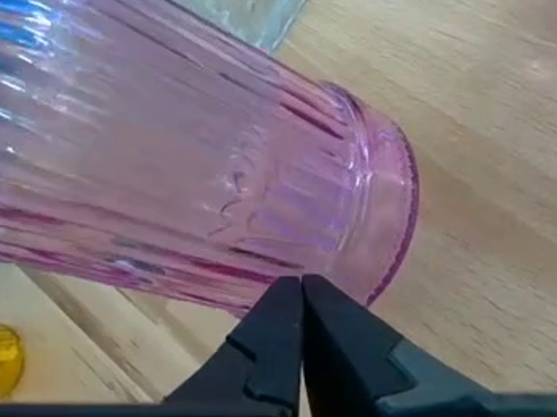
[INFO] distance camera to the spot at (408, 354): 71 mm
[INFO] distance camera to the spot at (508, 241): 151 mm
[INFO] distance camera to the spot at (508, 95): 157 mm
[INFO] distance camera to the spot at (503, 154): 155 mm
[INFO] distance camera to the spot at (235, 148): 109 mm
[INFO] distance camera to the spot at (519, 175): 153 mm
